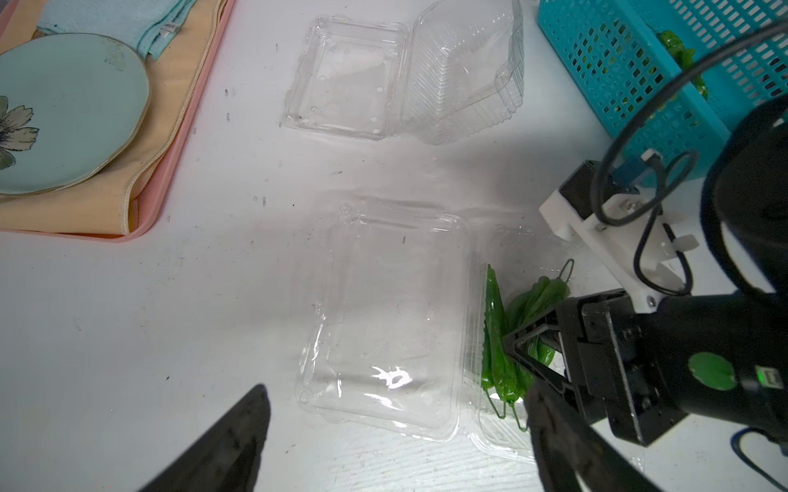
Input: relative to the pink tray at pixel 152,197, is the lid at pixel 384,354 left or right in the picture?
1) right
2) left
Output: 1) right
Input: So in this frame, is the gripper off to the left or the right of the container at pixel 381,83?
1) right
2) left
Output: 1) right
Input: To head to the lid at pixel 384,354, should the container at pixel 381,83 move down or up in the image?
1) down
2) up
Output: 1) down
Input: Looking from the pink tray at pixel 152,197 in the image, is the container at pixel 381,83 up or down?
1) up
2) down
Output: 1) up
